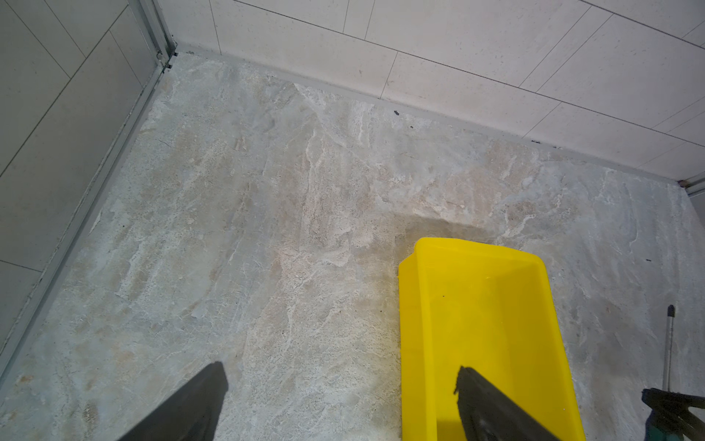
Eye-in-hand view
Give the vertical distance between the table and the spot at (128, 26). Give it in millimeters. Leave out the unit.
26
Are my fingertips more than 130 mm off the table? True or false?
True.
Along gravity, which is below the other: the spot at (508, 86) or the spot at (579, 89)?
spot at (508, 86)
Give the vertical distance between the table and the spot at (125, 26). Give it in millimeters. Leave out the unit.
29
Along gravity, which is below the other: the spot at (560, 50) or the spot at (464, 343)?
spot at (464, 343)
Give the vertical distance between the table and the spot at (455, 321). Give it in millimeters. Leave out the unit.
0
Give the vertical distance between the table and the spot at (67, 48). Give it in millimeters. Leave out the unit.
61
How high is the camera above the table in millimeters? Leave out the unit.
320
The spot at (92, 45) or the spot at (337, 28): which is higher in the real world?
spot at (337, 28)
